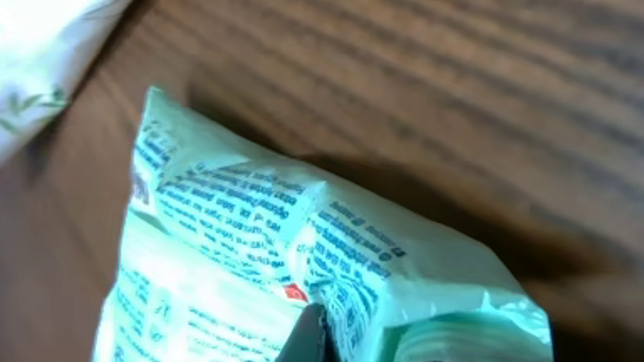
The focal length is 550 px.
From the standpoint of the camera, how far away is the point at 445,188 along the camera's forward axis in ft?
0.325

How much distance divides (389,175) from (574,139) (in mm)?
38

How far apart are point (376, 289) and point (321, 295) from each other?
1.5 cm

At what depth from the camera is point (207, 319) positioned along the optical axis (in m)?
0.125

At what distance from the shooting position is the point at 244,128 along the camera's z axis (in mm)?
144

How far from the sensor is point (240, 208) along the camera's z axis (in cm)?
11.3

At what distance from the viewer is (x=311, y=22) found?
0.121 m

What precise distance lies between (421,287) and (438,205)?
0.082 ft

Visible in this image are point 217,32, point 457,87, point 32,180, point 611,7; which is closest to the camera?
point 611,7

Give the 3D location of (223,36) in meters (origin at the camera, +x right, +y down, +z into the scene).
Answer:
(-0.026, -0.039, 0.146)

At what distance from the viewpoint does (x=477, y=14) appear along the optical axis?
0.090 meters

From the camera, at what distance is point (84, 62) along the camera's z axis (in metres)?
0.201

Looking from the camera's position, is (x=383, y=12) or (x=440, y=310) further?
(x=383, y=12)

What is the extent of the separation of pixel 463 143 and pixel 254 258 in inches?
1.85

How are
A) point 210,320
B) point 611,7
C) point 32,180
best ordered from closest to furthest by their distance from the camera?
point 611,7, point 210,320, point 32,180

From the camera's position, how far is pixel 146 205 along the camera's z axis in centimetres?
13.6

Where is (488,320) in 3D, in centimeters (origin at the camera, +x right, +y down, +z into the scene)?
(2.4, 2.0, 7.8)

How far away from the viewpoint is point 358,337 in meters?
0.082

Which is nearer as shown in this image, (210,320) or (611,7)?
(611,7)

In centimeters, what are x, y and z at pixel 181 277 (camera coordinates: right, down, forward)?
(-3.2, 2.2, 13.0)

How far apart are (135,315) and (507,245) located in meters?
0.096

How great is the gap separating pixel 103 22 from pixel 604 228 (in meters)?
0.161

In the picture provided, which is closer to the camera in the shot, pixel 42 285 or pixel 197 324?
pixel 197 324
